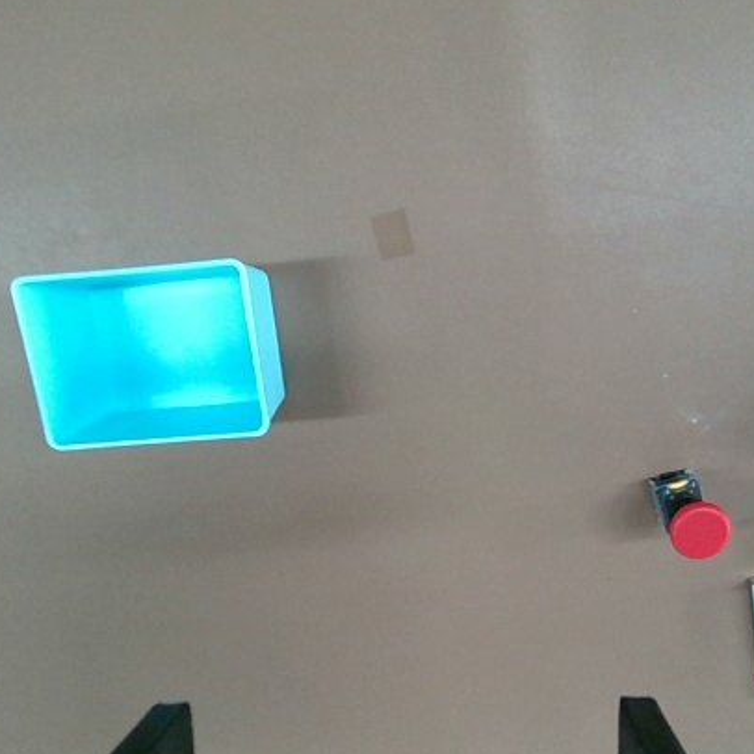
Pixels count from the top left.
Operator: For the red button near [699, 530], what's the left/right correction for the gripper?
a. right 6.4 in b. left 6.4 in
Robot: a
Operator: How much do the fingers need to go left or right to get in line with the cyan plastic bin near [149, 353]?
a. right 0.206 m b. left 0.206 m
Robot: b
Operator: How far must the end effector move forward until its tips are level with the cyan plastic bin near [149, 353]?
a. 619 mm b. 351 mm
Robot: b
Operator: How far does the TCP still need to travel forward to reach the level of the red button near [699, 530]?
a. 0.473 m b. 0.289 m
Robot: b
